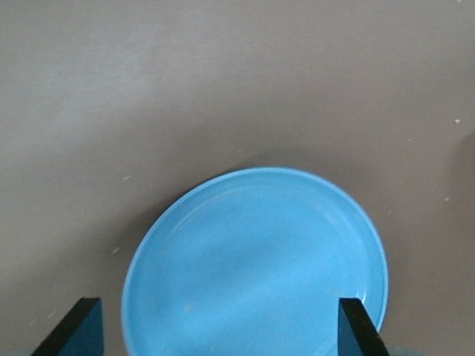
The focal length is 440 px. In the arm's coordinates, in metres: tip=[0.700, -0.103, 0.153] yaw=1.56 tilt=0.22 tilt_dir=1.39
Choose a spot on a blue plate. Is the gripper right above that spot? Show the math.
Blue plate: pixel (255, 287)
Where the gripper would land: (188, 207)
Error right in the image ≈ 0.050 m
Error up in the image ≈ -0.069 m
Image right, in the arm's axes = (cos(yaw), sin(yaw)) = (cos(1.56), sin(1.56)) = (0.011, 1.000)
Image up, in the arm's axes = (-sin(yaw), cos(yaw)) = (-1.000, 0.011)
Move = error right × image right + error up × image up = 0.050 × (0.011, 1.000) + (-0.069) × (-1.000, 0.011) = (0.070, 0.049) m
New position = tip + move = (0.700, -0.103) + (0.070, 0.049) = (0.770, -0.054) m
Distance to move = √(0.070² + 0.049²) = 0.085 m
Lined up (within 0.02 m)? 0.085 ≥ 0.02, so no
